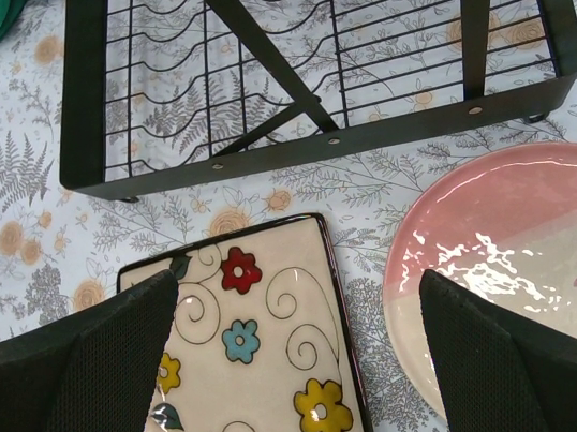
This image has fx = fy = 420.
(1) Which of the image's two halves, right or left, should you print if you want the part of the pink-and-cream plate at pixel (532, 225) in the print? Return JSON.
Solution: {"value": "right"}
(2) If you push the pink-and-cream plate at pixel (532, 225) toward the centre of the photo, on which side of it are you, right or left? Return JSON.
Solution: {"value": "right"}
